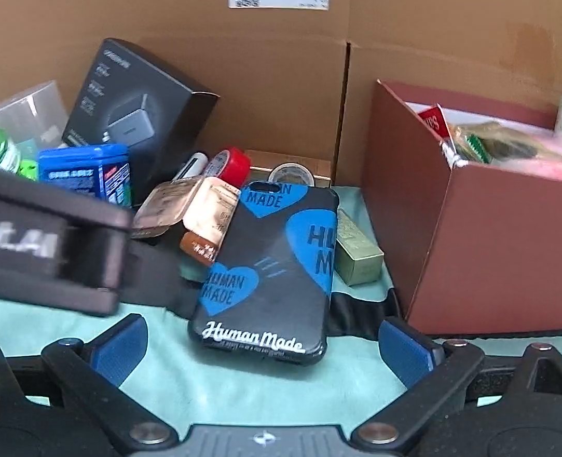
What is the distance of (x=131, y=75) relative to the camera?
0.847 feet

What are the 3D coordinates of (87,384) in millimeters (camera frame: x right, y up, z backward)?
(-40, -32, -68)

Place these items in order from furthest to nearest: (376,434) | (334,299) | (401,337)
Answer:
(334,299)
(401,337)
(376,434)

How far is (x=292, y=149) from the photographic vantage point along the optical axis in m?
0.325

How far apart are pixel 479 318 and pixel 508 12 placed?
248 mm

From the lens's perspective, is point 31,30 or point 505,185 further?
point 31,30

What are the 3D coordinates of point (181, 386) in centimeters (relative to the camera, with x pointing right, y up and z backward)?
(-5.2, -8.3, -18.7)

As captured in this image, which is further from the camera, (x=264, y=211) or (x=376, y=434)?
(x=264, y=211)

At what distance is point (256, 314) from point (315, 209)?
8.5cm

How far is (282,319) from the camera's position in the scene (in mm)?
197

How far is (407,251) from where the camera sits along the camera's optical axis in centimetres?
21.8

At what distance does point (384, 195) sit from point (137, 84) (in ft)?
0.652

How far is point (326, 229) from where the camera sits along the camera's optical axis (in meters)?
0.239

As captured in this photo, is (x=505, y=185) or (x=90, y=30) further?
(x=90, y=30)

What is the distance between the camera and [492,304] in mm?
192

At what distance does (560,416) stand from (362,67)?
28.4 cm

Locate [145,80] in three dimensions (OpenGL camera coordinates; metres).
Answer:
(-0.099, 0.109, -0.256)

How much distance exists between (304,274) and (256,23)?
0.643 feet

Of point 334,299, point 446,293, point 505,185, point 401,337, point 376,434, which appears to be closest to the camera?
point 376,434

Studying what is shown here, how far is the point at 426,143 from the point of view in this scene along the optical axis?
0.188m

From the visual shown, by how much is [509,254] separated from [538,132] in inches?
7.12

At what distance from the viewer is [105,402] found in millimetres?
64

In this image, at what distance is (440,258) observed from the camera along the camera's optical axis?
0.182 m
